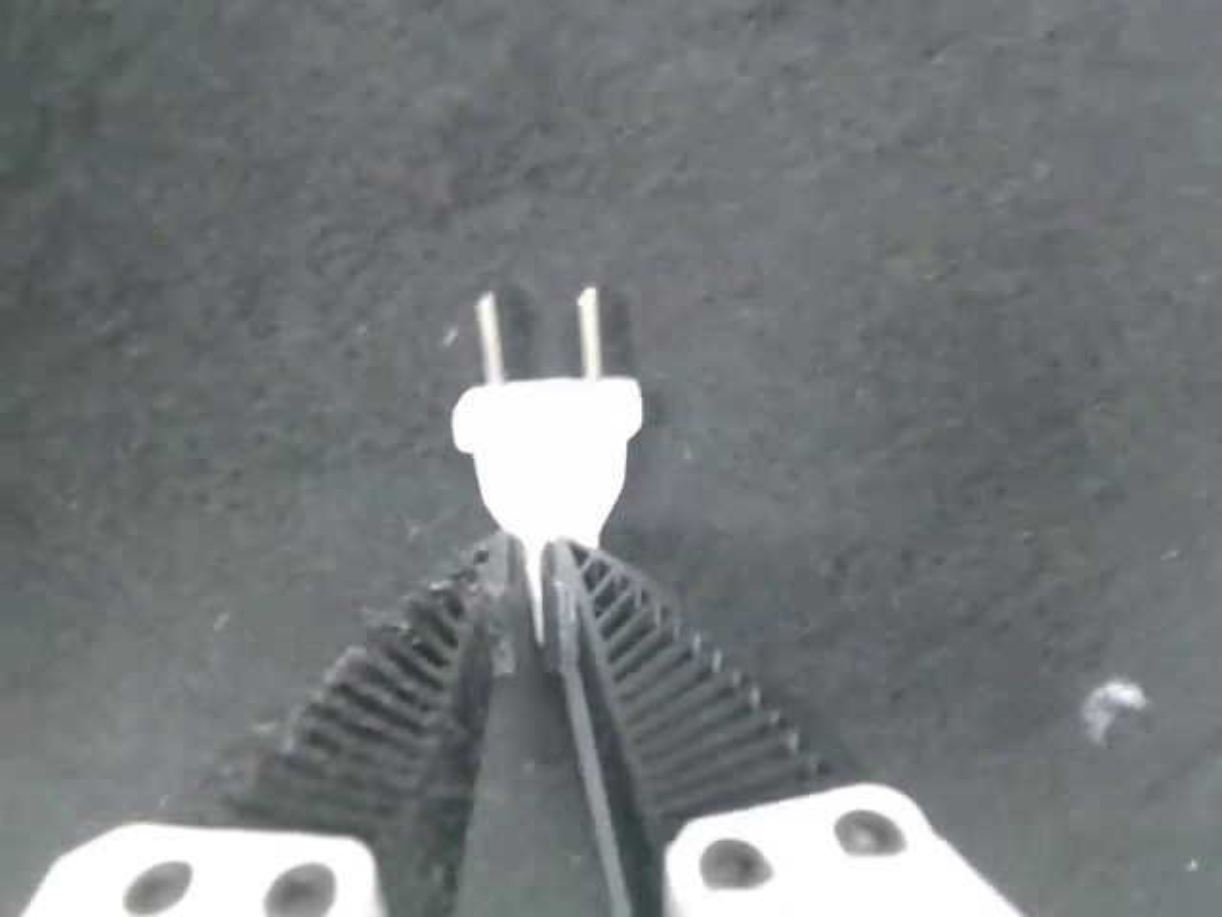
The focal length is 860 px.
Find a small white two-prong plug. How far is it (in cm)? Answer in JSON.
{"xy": [550, 444], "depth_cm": 11.6}
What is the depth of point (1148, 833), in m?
0.16
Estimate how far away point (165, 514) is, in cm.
12.1
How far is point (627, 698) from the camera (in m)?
0.10
